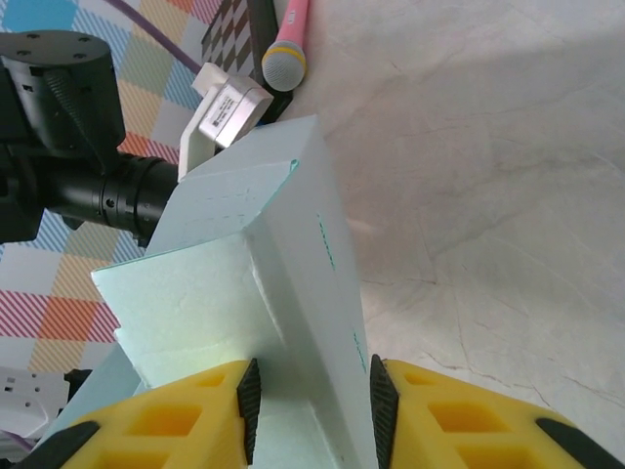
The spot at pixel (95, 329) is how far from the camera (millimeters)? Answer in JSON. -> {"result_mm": 792}
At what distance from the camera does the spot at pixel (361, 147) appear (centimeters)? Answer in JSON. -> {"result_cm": 34.8}
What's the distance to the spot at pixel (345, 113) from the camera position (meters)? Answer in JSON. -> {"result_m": 0.381}
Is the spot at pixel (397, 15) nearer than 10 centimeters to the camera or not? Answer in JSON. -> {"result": false}
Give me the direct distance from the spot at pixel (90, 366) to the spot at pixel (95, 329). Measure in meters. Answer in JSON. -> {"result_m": 0.083}
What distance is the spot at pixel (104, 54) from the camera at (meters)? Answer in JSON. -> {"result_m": 0.226}
